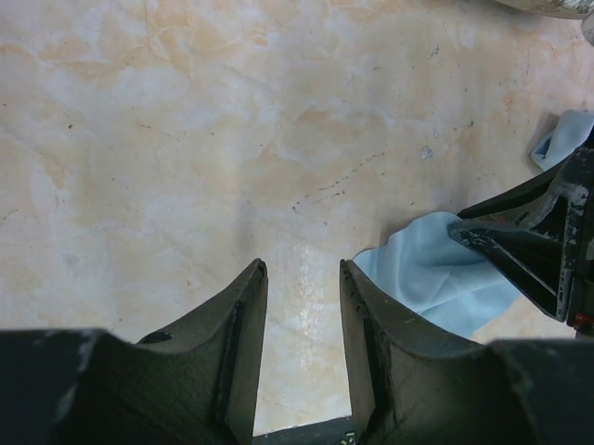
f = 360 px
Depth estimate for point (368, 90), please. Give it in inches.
approx. 8.5 inches

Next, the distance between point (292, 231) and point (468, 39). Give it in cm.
approx. 17.8 centimetres

